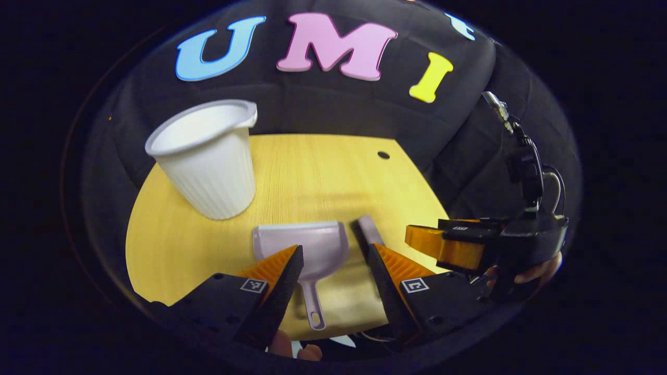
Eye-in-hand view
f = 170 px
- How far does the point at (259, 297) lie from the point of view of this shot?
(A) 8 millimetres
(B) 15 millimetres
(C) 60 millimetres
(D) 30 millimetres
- C
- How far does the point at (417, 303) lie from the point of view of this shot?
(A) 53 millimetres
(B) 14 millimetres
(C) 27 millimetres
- A
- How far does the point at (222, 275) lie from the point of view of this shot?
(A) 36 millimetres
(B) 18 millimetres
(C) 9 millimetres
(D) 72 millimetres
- D
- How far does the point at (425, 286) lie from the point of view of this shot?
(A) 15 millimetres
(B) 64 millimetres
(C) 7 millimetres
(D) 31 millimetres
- B
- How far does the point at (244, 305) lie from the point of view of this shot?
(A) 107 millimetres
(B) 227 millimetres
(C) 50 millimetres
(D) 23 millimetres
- C
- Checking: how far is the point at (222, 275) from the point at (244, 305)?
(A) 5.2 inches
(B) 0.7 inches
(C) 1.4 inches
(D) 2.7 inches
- C
